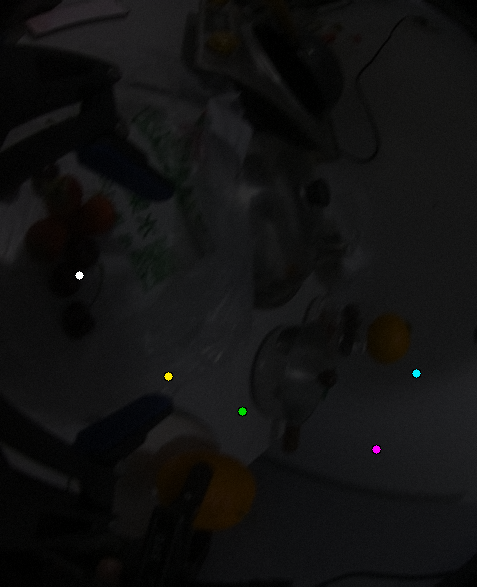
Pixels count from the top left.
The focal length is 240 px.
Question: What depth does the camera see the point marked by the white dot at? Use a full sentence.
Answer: The z-distance from the camera to the point marked by the white dot is 14.6 centimetres.

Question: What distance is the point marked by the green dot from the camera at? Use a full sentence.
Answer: In this image, the depth of the point marked by the green dot is roughly 32.0 centimetres.

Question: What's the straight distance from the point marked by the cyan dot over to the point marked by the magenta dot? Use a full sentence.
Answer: Going straight from the point marked by the cyan dot to the point marked by the magenta dot covers 26.6 centimetres.

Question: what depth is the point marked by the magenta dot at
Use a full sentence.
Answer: In camera coordinates, the point marked by the magenta dot has a depth of 47.8 centimetres.

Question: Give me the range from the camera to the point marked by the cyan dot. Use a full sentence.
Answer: The point marked by the cyan dot lies at roughly 42.2 centimetres from the camera.

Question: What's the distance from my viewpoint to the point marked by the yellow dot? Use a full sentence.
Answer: The distance between the camera and the point marked by the yellow dot comes out to 13.0 centimetres.

